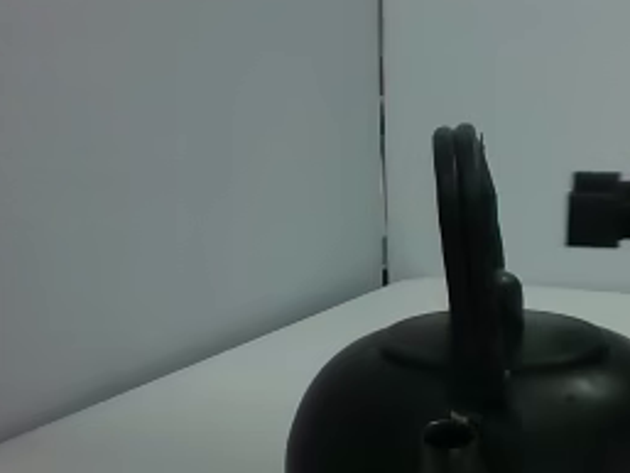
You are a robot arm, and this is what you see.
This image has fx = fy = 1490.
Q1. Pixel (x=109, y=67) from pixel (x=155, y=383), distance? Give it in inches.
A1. 6.4 in

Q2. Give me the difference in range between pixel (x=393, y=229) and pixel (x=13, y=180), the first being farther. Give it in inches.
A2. 12.3 in

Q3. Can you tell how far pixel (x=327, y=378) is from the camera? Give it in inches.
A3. 18.9 in

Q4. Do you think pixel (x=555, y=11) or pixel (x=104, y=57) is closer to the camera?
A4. Pixel (x=104, y=57)

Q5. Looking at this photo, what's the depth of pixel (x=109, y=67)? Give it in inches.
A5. 28.6 in

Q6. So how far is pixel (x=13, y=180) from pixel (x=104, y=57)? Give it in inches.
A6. 3.3 in

